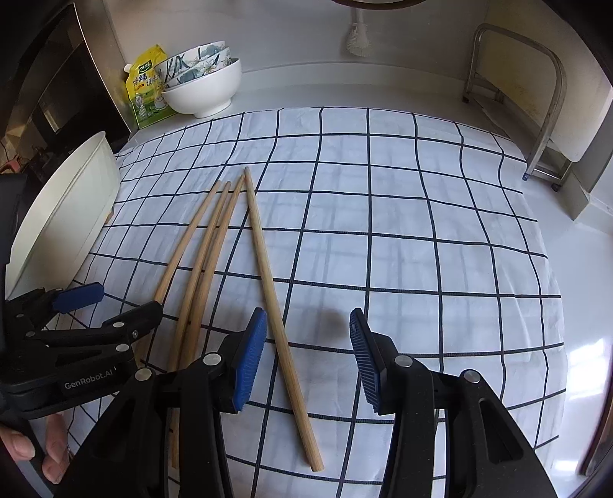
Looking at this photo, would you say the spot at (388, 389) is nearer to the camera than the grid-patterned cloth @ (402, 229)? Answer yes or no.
yes
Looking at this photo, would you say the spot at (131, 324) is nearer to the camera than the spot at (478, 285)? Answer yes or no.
yes
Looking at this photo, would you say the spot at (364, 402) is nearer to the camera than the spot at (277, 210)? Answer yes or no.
yes
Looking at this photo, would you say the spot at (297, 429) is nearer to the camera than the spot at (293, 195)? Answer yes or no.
yes
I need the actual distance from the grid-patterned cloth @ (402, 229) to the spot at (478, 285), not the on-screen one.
~0.067 m
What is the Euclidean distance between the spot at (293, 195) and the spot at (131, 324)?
~0.150 m
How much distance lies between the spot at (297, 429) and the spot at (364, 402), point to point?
~0.039 m
